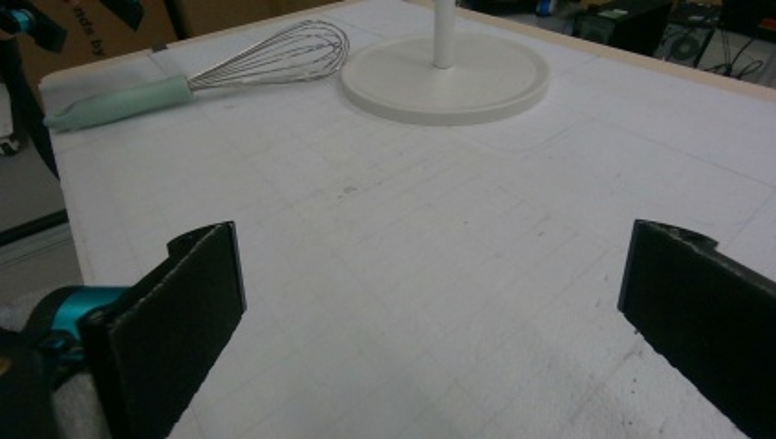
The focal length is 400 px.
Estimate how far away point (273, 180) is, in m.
0.289
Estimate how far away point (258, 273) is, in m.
0.223
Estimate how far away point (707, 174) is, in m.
0.268
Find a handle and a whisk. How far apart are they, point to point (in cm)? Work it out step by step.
Handle: at (103, 108), depth ≈ 36.3 cm
Whisk: at (301, 55), depth ≈ 47.6 cm
Gap across the image ≈ 18.4 cm
Depth gap = 47.6 - 36.3 = 11.3 cm
Total distance = √(gap across the image² + depth gap²) = √(18.4² + 11.3²) = 21.6 cm
